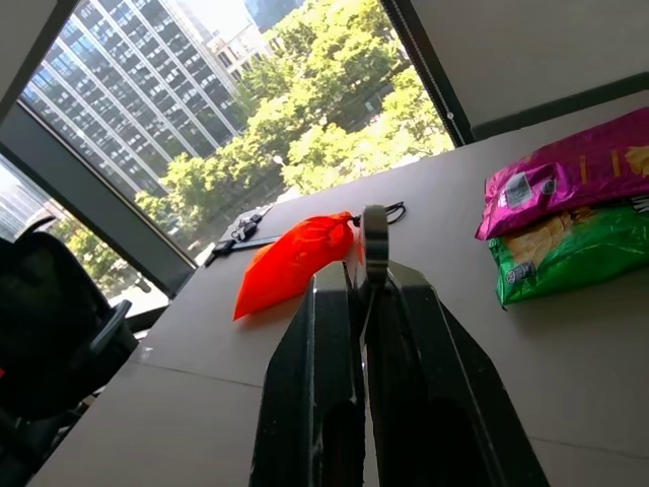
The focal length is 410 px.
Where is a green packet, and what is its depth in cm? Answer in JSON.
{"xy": [580, 248], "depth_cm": 29.6}
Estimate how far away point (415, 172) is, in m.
0.606
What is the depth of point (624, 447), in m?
0.232
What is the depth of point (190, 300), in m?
0.766
